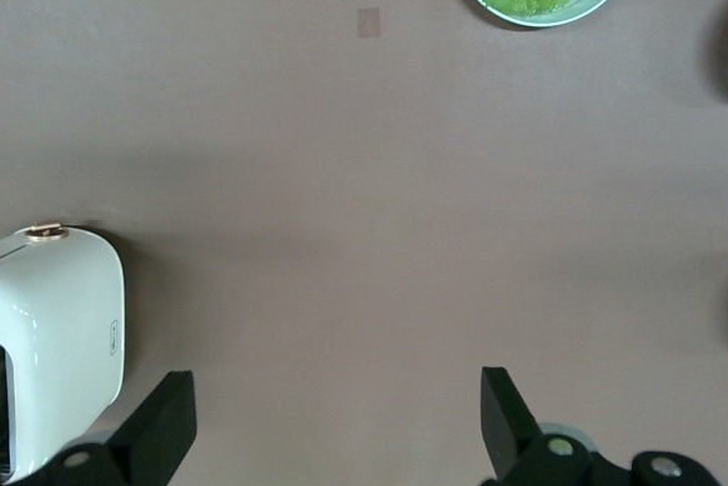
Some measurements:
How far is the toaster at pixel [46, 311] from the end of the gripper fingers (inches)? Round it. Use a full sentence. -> The distance from the fingertips to the toaster at pixel [46, 311] is 16 in.
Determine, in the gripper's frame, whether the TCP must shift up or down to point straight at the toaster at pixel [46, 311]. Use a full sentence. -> In the gripper's own frame, the vertical direction toward the toaster at pixel [46, 311] is down.
